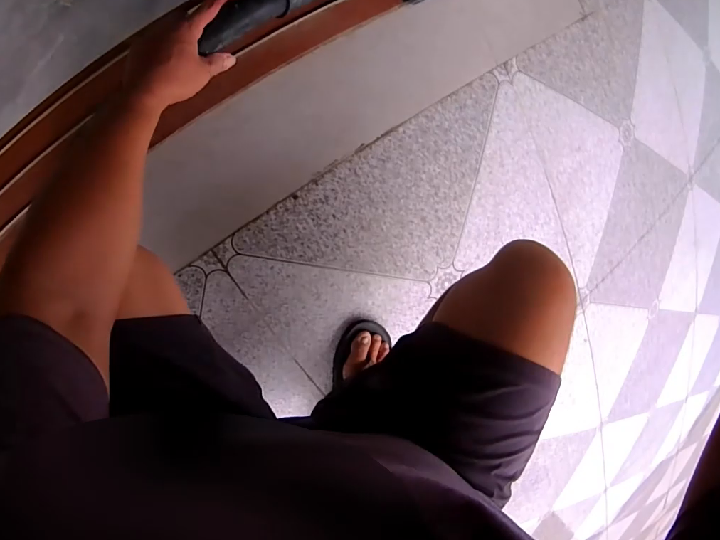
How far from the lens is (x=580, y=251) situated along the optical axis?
927 mm

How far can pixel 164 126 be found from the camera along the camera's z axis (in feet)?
1.77

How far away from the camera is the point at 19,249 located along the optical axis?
0.737 feet

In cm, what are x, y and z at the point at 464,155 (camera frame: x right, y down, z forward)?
(18.5, -19.8, 73.6)

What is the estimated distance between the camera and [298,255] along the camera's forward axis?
2.245 feet

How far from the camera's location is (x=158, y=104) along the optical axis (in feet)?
1.20

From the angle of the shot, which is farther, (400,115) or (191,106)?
(400,115)

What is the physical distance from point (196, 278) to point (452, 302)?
1.256 ft

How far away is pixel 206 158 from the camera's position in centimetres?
57.9

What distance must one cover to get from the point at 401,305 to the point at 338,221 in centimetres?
20.1

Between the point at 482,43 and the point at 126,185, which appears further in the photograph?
the point at 482,43

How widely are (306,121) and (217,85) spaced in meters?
0.14

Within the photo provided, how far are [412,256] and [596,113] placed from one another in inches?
21.25

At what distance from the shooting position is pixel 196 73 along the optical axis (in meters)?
0.40

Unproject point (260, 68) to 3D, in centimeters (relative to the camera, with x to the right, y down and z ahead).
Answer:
(-14.0, -28.6, 56.6)

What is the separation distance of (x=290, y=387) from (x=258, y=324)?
145 mm

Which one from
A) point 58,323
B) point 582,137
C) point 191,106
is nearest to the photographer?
point 58,323

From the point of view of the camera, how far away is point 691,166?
1.02 metres

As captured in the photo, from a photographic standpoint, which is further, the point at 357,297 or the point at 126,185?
the point at 357,297

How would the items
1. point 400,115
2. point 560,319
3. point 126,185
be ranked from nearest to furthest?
point 126,185
point 560,319
point 400,115

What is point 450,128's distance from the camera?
2.332 feet

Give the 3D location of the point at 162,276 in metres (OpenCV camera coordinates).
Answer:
(-0.188, 0.008, 0.389)

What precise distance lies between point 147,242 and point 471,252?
564 millimetres
